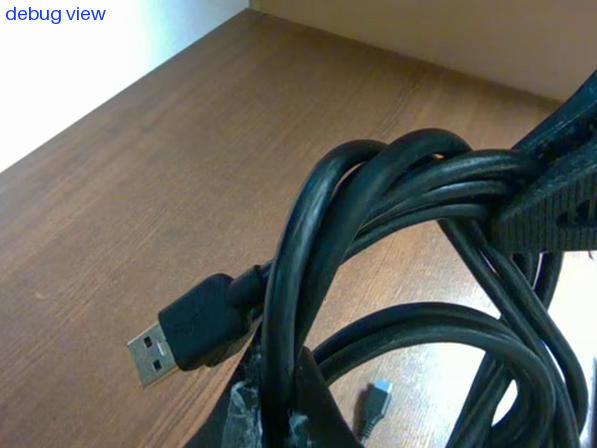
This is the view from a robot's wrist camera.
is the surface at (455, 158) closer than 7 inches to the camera Yes
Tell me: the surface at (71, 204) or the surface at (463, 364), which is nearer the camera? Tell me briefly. The surface at (463, 364) is in front.
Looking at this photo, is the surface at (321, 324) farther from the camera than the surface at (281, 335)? Yes
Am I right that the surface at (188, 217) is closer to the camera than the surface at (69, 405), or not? No
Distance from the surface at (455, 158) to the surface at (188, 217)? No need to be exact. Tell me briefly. Best guess: 17 inches.
